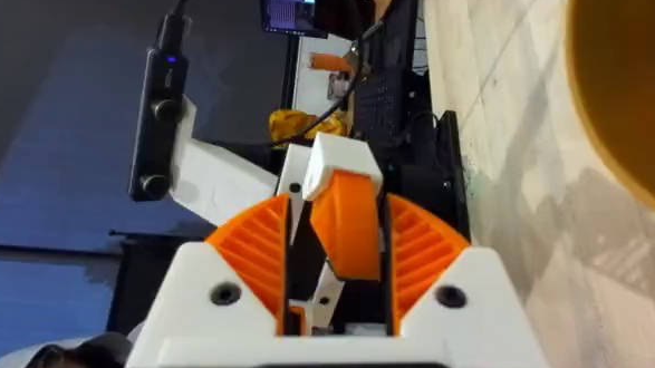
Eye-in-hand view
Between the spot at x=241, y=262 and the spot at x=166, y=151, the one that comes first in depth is the spot at x=241, y=262.
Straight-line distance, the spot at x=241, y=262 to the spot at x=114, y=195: 2.75 m.
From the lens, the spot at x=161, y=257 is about 2.14 m away.
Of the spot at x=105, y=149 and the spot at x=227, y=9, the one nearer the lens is the spot at x=105, y=149.
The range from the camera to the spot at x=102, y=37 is 2.80 m.
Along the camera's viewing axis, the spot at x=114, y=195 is 2.54 m out.
